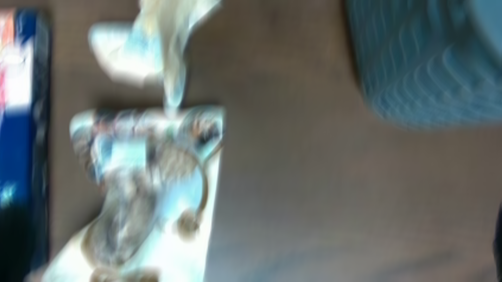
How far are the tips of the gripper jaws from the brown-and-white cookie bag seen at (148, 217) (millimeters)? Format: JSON {"estimate_mm": 299}
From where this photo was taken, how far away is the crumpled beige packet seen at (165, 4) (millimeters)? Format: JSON {"estimate_mm": 410}
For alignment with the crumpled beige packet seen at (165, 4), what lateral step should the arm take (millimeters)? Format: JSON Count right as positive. {"right_mm": -52}
